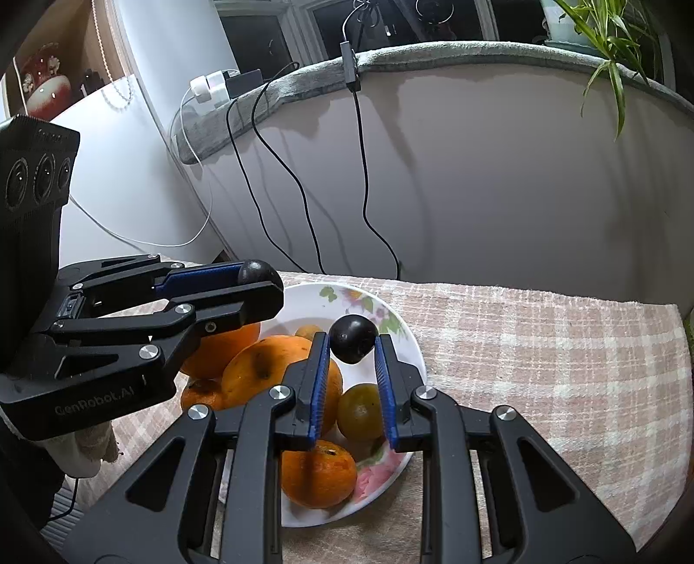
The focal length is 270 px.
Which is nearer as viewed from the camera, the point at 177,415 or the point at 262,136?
the point at 177,415

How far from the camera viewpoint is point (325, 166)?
380mm

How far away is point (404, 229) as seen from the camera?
0.41 metres

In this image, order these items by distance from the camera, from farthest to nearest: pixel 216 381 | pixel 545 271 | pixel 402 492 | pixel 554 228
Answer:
pixel 545 271
pixel 554 228
pixel 216 381
pixel 402 492

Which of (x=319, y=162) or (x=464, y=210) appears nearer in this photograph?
(x=464, y=210)

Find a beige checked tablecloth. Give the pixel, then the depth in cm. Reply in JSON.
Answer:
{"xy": [541, 360], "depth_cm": 14.6}

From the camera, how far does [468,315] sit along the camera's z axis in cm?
19.2

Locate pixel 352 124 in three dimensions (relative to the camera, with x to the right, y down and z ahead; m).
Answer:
(0.004, -0.197, 0.314)

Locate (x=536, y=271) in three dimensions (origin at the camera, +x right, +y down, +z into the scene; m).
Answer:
(0.305, -0.005, 0.358)

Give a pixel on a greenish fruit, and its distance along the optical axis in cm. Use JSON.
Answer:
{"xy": [359, 411], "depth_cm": 12.3}

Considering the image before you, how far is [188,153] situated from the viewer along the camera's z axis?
0.43m

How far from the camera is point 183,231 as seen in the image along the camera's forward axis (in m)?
0.53

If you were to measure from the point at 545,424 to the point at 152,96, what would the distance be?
0.77 metres

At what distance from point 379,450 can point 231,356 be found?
107 millimetres

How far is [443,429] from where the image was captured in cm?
6.1

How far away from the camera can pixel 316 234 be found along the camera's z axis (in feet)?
1.63

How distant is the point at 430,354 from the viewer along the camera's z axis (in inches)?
7.10

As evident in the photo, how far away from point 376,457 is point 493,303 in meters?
0.14

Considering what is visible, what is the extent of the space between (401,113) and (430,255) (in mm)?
237

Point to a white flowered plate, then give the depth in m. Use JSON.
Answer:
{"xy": [369, 303], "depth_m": 0.187}
